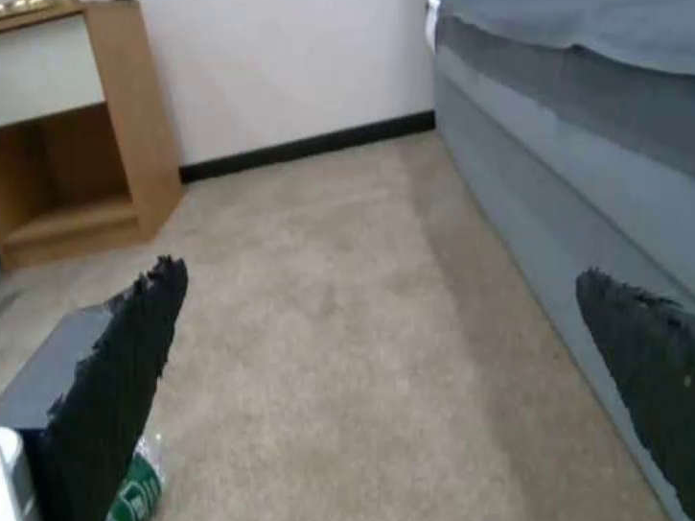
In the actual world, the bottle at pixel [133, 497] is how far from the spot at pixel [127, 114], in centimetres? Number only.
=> 90.4
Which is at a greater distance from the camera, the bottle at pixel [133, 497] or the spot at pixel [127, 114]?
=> spot at pixel [127, 114]
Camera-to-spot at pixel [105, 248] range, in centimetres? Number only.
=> 119.9
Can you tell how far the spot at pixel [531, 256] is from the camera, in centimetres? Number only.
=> 70.5
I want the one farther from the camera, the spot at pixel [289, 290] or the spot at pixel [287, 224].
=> spot at pixel [287, 224]
